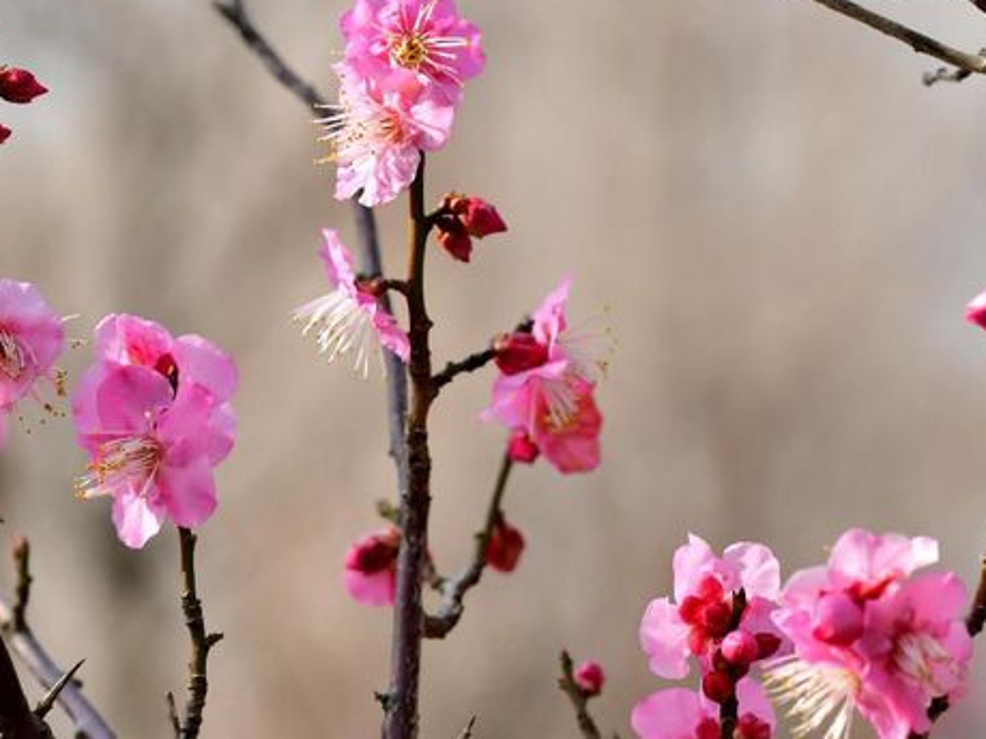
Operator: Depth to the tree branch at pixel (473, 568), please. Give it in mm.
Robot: 483 mm
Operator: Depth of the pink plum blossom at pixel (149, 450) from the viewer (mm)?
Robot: 413 mm
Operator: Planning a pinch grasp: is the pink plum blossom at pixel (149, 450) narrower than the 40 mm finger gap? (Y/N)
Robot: Y
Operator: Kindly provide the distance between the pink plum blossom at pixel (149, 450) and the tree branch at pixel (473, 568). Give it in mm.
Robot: 91 mm
